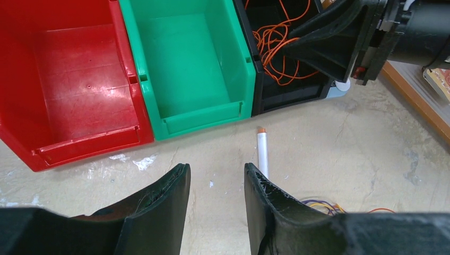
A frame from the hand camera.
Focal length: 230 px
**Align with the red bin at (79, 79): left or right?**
Left

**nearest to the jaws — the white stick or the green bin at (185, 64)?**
The white stick

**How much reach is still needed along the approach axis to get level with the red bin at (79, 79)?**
Around 15.0 cm

